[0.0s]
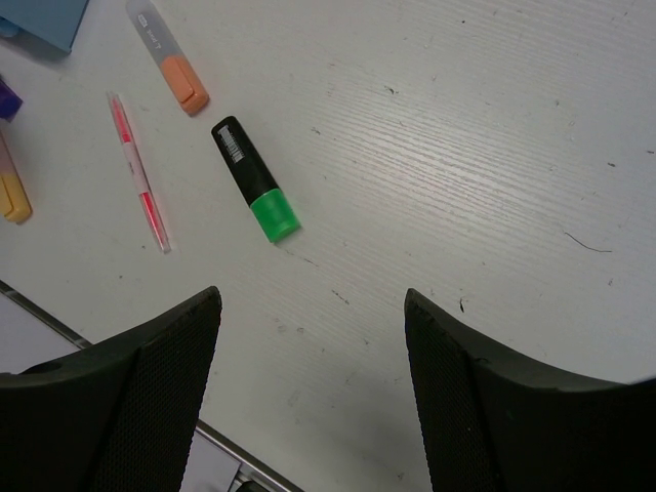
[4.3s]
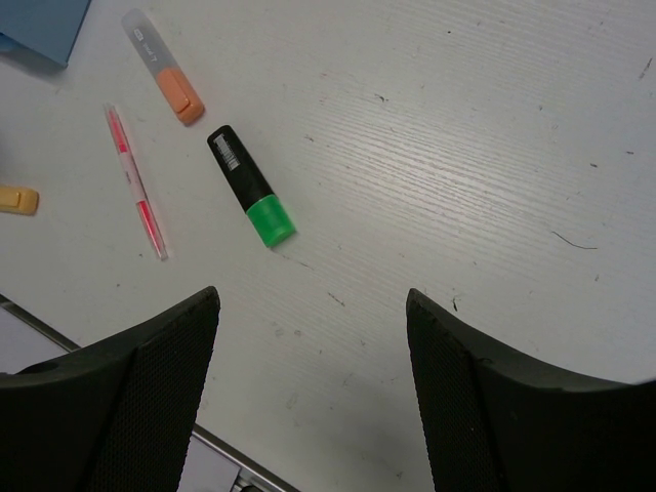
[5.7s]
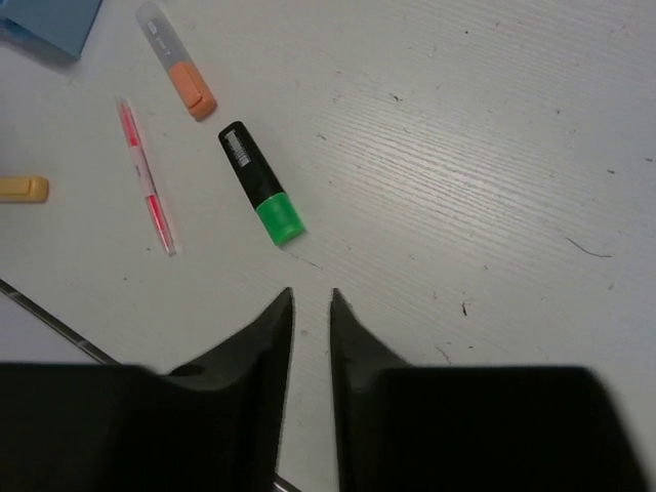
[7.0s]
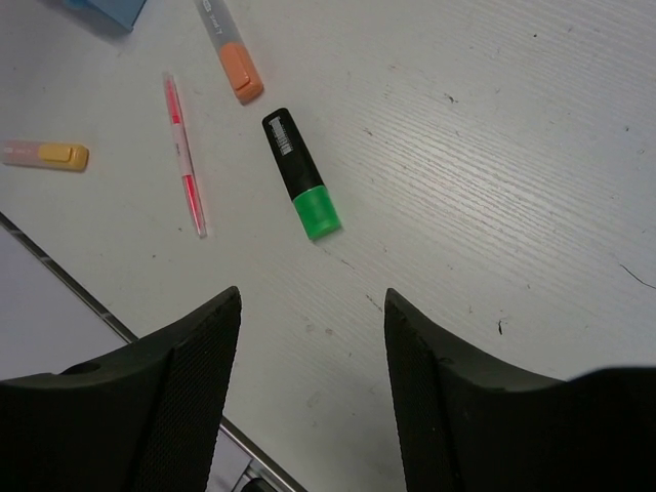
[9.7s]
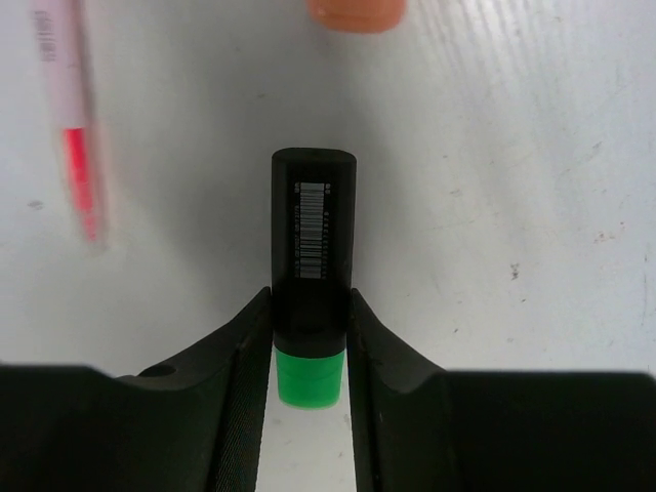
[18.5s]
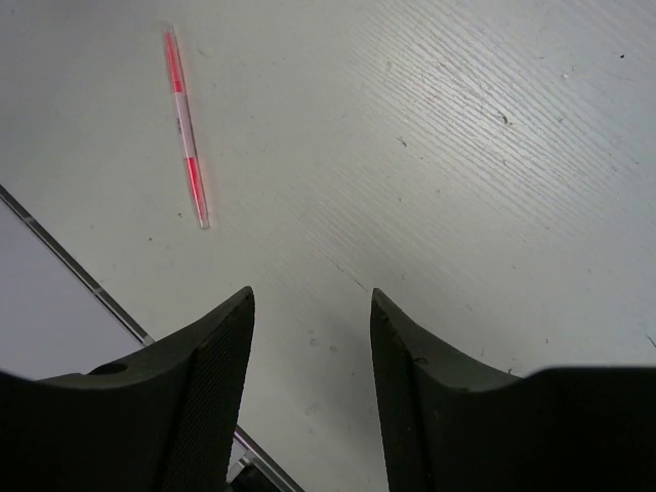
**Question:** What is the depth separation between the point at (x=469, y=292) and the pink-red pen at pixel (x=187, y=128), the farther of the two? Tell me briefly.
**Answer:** Estimated 4.0cm.

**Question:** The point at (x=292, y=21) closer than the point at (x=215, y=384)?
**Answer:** nope

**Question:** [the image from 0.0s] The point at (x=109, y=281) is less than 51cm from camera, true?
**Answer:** yep

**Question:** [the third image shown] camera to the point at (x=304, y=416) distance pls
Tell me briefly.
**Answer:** I'd say 29.9cm.

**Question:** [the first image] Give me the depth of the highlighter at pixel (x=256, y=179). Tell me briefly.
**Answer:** Close to 29.8cm.

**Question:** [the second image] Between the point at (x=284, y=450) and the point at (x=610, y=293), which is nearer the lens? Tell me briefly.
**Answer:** the point at (x=610, y=293)

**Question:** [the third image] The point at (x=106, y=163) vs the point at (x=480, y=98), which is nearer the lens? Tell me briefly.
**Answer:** The point at (x=480, y=98) is closer.

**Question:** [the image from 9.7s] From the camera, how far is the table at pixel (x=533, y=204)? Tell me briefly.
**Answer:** It's roughly 13.0cm from the lens.

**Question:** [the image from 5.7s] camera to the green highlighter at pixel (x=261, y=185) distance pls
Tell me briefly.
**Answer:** Somewhere near 30.3cm.

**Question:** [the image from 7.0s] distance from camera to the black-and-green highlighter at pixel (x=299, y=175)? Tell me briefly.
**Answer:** Close to 29.5cm.

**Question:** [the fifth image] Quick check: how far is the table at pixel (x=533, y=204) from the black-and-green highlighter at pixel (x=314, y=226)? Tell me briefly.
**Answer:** Around 7.3cm.

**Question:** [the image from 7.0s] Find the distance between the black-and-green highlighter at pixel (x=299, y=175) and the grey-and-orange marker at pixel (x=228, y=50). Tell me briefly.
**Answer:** Just about 12.6cm.

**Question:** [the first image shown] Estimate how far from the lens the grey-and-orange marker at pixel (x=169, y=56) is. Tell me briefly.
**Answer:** It's about 32.3cm away.

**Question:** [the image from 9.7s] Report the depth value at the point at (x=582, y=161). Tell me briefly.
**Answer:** It's roughly 12.0cm from the lens.

